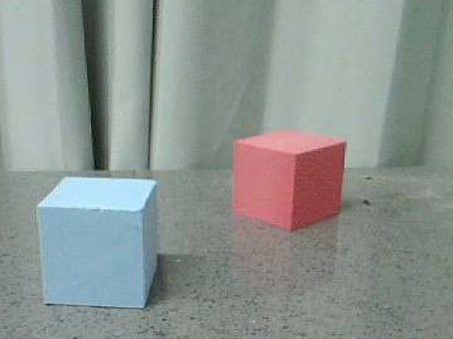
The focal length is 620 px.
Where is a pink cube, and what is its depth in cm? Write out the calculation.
Position in the image: (289, 172)
Opposite edges: (233, 176), (342, 183)
Span in the image = sqrt((342 - 233)^2 + (183 - 176)^2) = 109 px
Physical span: about 8.4 cm
Depth = focal length * physical span / span in the image = 620 * 8.4 / 109 = 47.8 cm
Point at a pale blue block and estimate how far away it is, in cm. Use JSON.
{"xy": [96, 221], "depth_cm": 34.3}
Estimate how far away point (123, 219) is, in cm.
34.0
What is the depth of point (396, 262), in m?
0.412
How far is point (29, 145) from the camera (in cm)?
64.5
